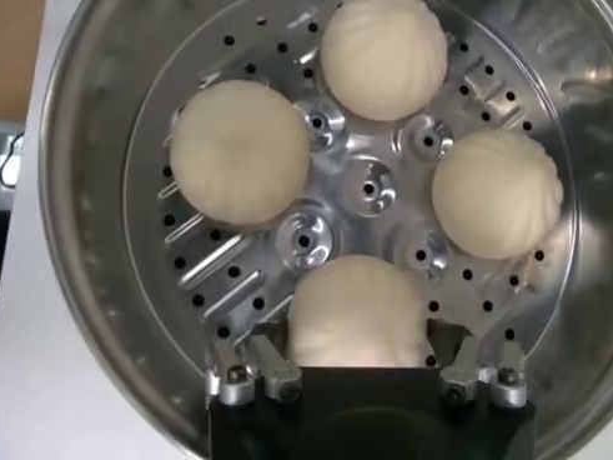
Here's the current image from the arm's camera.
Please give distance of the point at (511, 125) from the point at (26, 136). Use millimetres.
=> Around 413 millimetres.
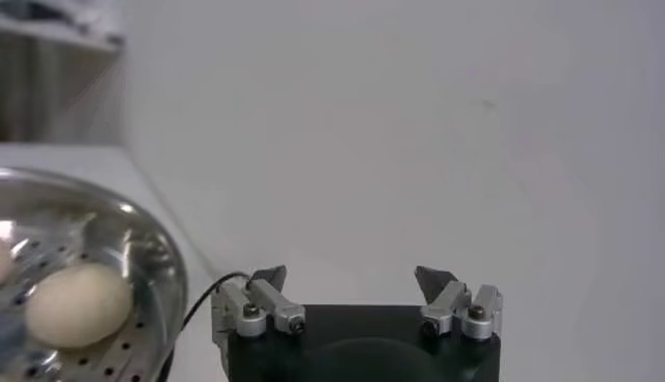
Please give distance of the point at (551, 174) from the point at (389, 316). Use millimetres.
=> Around 203 millimetres.
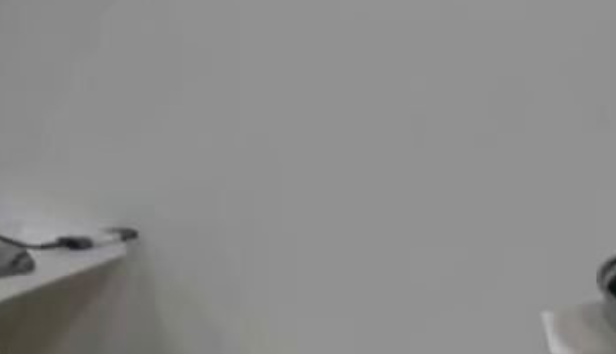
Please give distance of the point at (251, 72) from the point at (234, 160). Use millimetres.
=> Around 103 millimetres.
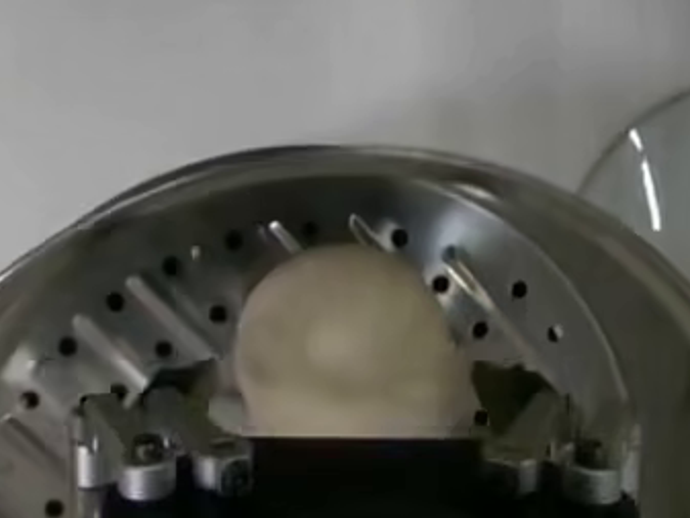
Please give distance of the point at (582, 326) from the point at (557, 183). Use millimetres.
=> Around 184 millimetres.
